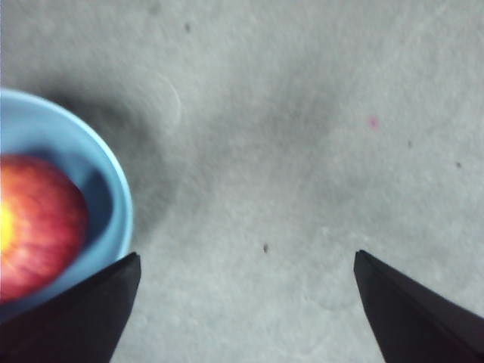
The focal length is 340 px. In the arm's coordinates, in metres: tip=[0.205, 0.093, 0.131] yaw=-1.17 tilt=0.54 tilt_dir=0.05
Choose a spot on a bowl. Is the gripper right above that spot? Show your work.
Bowl: at (114, 203)
Going straight down, the gripper lands at: (214, 245)
Offset right in the picture ~ -0.062 m
Offset up in the picture ~ 0.025 m
Picture right, in the arm's axes = (cos(yaw), sin(yaw)) = (cos(-1.17), sin(-1.17)) = (0.390, -0.921)
Picture up, in the arm's axes = (-sin(yaw), cos(yaw)) = (0.921, 0.390)
Move = offset right * picture right + offset up * picture up = -0.062 * (0.390, -0.921) + 0.025 * (0.921, 0.390) = (-0.001, 0.067) m
Goal = tip + move = (0.205, 0.093) + (-0.001, 0.067) = (0.204, 0.160) m
Length of the move = sqrt((-0.001)**2 + 0.067**2) = 0.067 m
Lined up (within 0.02 m)? 0.067 >= 0.02, so no
